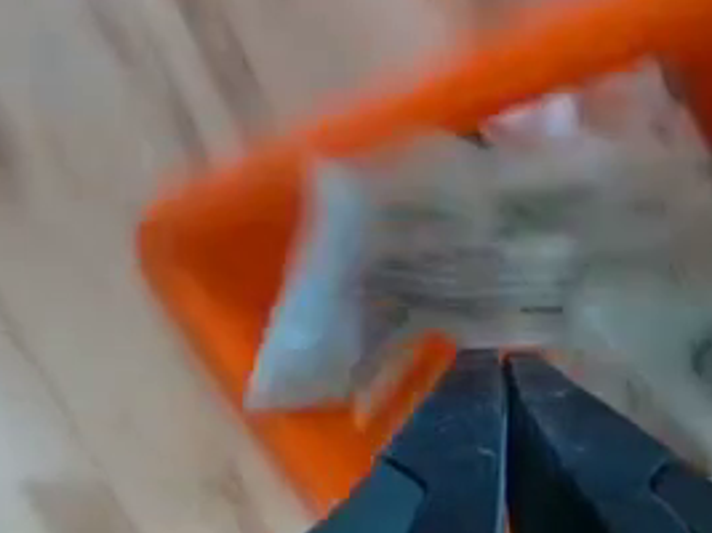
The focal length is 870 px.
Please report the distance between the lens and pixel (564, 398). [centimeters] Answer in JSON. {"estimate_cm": 8.9}
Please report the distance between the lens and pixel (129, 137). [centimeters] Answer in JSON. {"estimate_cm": 16.3}
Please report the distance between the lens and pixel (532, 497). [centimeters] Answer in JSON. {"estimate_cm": 8.4}
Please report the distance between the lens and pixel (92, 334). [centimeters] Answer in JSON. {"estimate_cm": 19.8}
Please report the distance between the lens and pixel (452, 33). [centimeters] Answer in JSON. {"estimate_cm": 12.4}
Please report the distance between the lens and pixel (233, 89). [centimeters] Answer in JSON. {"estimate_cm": 14.6}
